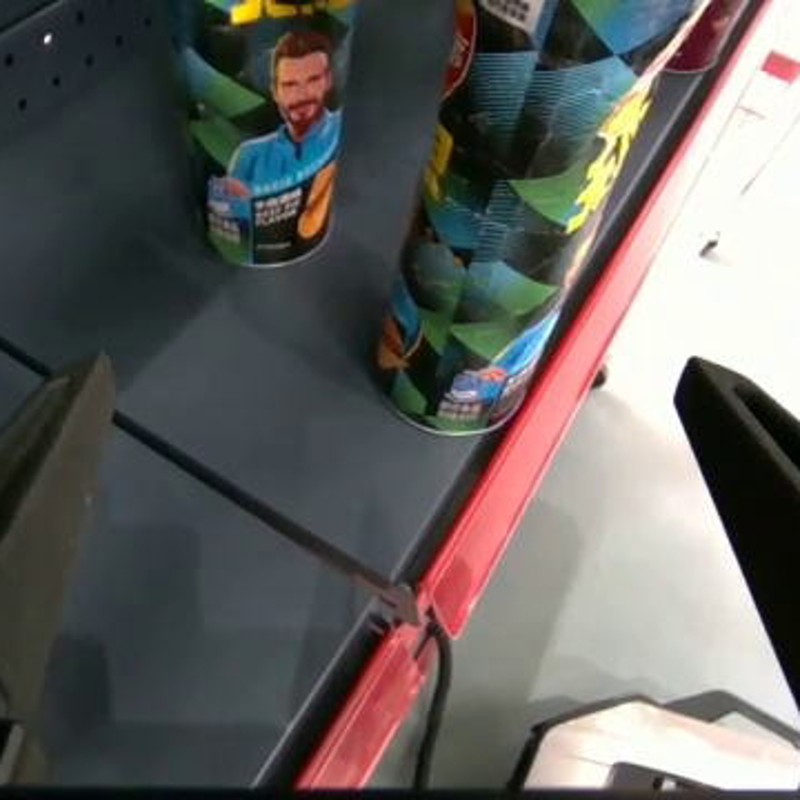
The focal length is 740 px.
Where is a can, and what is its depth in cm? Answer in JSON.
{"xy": [265, 47], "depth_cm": 26.5}
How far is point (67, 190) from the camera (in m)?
0.374
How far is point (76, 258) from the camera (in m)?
0.350
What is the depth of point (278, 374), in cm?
32.3
